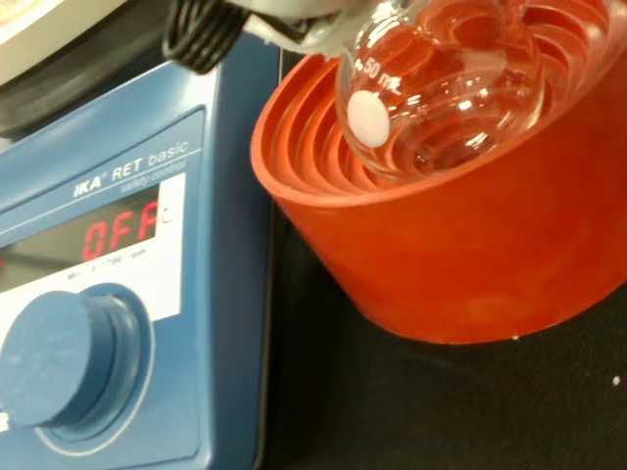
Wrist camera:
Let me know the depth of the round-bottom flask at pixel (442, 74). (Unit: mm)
roughly 137 mm
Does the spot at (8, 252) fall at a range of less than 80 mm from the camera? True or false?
false
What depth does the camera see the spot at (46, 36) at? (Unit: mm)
roughly 193 mm
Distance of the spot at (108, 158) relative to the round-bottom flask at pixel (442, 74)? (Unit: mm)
roughly 98 mm
